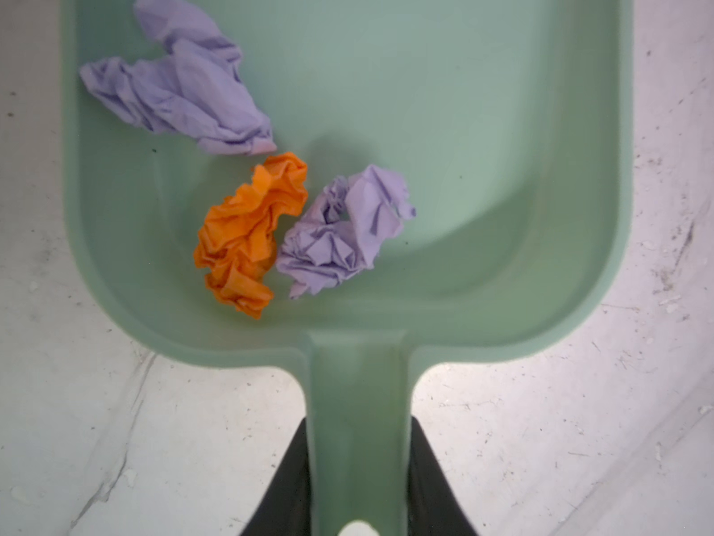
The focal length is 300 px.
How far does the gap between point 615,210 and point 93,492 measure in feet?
0.812

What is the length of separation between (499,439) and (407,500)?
0.111 metres

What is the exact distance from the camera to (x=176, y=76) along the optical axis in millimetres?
77

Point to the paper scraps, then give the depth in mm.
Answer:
[246, 237], 86 mm

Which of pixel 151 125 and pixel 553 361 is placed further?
pixel 553 361

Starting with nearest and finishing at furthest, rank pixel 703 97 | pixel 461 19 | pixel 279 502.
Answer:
pixel 279 502 → pixel 461 19 → pixel 703 97

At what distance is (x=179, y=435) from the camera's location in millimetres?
152

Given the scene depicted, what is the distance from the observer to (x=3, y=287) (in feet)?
0.434

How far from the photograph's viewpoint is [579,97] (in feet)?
0.279

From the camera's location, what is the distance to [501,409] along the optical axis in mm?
158

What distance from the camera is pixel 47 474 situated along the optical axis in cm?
15.3

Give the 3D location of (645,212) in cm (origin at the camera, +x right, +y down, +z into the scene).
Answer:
(13.5, -2.4, 13.8)

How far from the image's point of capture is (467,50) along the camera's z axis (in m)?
0.093

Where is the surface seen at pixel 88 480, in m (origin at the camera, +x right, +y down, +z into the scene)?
(-0.136, 0.100, 0.155)

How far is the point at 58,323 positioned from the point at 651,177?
0.275 meters

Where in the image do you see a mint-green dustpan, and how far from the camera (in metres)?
(474, 139), 0.097 metres

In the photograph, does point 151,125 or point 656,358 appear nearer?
point 151,125

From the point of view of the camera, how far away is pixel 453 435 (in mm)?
160
